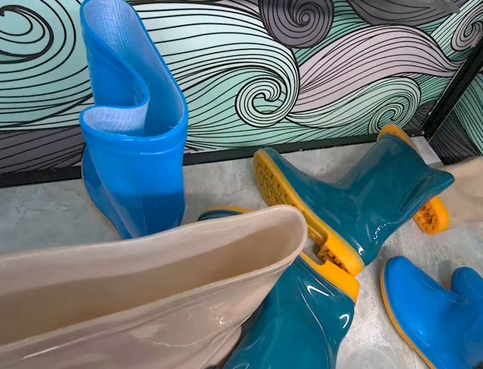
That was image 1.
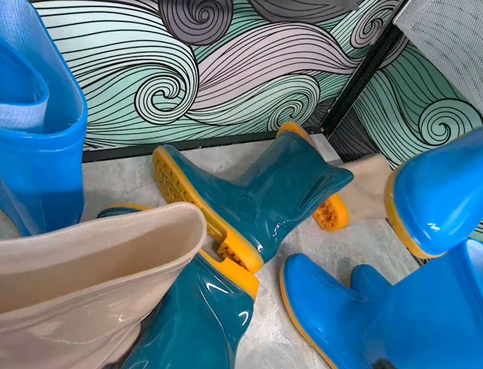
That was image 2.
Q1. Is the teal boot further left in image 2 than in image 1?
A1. Yes

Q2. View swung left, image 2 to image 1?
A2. Yes

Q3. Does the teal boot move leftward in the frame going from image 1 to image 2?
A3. Yes

